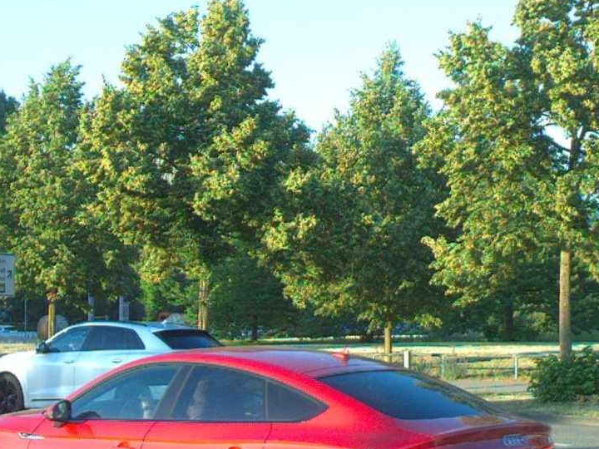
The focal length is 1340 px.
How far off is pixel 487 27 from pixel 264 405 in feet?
60.7

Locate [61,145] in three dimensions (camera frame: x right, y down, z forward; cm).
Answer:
(-779, -244, 4413)

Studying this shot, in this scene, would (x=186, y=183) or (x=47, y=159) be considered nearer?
(x=186, y=183)

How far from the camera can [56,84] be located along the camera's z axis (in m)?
45.8

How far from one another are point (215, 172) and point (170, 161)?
1991mm

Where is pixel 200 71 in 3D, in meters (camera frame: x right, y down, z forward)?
(-2.41, -3.54, 32.87)

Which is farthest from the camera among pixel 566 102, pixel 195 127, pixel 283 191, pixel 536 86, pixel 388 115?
pixel 388 115

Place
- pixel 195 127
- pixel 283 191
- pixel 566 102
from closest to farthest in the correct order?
1. pixel 566 102
2. pixel 283 191
3. pixel 195 127

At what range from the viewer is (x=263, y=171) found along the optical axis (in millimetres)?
33631

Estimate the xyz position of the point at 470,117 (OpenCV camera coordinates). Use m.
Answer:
(3.13, -1.87, 24.77)

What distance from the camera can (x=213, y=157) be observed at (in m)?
32.6

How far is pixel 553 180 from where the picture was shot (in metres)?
26.5

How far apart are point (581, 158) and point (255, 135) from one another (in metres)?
8.79

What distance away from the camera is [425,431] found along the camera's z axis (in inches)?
275

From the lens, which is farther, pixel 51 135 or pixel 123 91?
pixel 51 135

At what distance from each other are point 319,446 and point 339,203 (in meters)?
26.2

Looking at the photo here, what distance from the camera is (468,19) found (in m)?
25.4

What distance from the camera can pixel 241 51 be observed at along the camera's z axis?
110ft

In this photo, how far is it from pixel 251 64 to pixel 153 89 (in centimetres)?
270

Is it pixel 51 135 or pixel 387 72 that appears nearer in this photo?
pixel 387 72

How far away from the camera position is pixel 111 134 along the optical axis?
3162 cm

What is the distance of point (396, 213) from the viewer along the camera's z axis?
38.7 meters

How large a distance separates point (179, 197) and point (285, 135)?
312 cm
